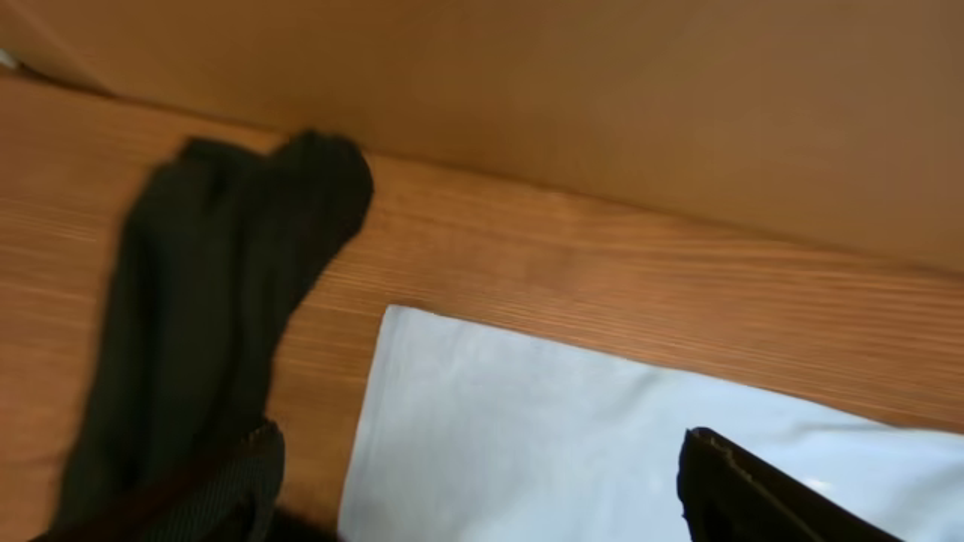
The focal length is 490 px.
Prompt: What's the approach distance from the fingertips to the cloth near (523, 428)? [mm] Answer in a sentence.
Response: For the fingertips to be even with the cloth near (523, 428), the arm must advance 170 mm.

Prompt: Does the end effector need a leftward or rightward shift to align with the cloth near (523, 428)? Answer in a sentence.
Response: Compared with the jaws, the cloth near (523, 428) is off to the right.

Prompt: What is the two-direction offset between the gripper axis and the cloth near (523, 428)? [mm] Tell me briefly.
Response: Move 26 mm right and 159 mm down.

